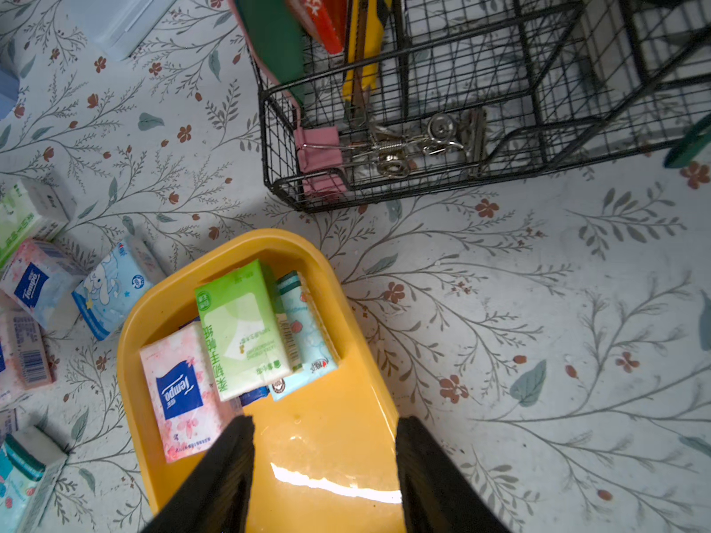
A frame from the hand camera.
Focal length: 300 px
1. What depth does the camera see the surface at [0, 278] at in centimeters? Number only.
27.6
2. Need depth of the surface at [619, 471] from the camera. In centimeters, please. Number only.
21.5
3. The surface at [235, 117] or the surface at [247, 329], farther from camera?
surface at [235, 117]
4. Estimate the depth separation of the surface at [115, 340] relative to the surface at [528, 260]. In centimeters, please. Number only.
4.0
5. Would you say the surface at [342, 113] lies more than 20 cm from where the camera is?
Yes
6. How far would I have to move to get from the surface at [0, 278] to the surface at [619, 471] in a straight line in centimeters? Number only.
55.4
